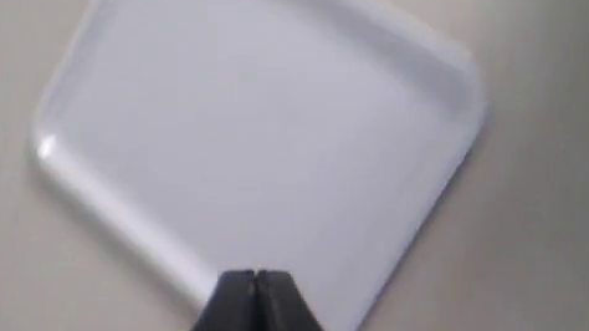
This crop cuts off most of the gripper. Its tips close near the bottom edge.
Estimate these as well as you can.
### Suppose you drive the end effector forward by 0.2 meters. Would you still come up short of the tray at 257,106? True or false?
True

### Does the extended centerline of the gripper come within 0.02 meters of the tray at 257,106? True or false?
False

